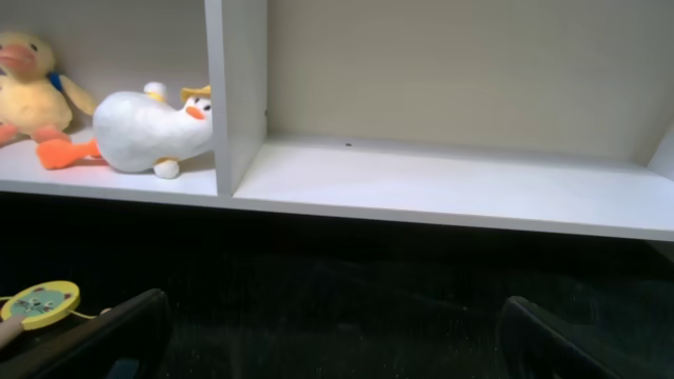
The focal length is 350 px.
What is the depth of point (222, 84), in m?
0.300
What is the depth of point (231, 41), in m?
0.307
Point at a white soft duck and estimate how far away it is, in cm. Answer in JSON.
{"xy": [149, 135], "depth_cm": 34.8}
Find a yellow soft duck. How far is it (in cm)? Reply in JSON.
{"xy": [36, 115], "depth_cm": 41.3}
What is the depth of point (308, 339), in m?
0.319
